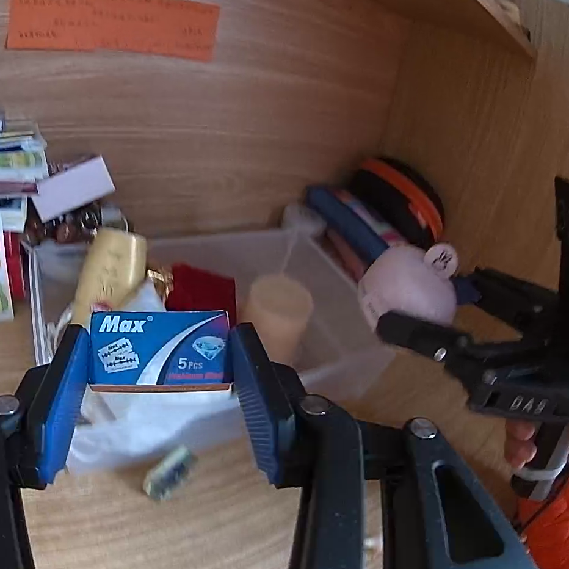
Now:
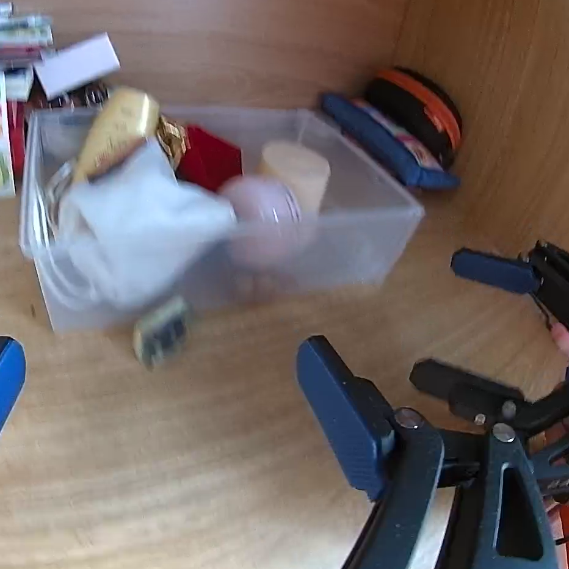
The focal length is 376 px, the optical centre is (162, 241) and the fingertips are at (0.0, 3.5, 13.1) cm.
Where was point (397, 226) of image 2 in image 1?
[380, 356]
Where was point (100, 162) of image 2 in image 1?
[95, 305]
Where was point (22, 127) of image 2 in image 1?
[19, 255]
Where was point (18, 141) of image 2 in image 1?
[15, 267]
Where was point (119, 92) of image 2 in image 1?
[106, 233]
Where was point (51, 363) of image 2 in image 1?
[71, 501]
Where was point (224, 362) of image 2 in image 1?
[221, 491]
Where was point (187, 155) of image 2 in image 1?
[174, 296]
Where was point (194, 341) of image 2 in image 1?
[196, 476]
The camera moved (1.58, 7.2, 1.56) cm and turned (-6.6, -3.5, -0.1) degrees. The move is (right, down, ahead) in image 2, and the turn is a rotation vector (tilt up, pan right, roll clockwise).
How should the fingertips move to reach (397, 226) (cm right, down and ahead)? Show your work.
Same point in image 1: (380, 356)
Lens distortion: too large to triangulate
Depth by eye: about 22.2 cm
Right of the camera: about 16.1 cm
Down from the camera: about -1.0 cm
Offset = (right, down, depth) - fingertips = (16.1, -1.0, 22.2) - (0.0, 3.5, 13.1) = (16.1, -4.5, 9.1) cm
Between the fingers? no
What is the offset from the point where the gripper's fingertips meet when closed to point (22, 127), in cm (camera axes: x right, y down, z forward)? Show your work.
Same point in image 1: (19, 255)
Lens distortion: too large to triangulate
Depth by eye: about 29.4 cm
Right of the camera: about -12.0 cm
Down from the camera: about -9.6 cm
Offset = (right, down, depth) - fingertips = (-12.0, -9.6, 29.4) - (0.0, 3.5, 13.1) = (-12.0, -13.1, 16.3) cm
Between the fingers? no
